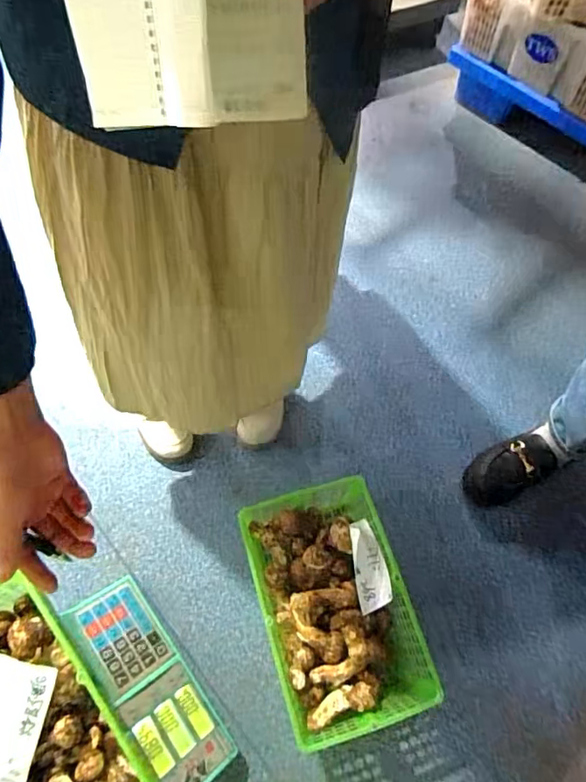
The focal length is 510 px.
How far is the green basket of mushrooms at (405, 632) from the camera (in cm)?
80.7
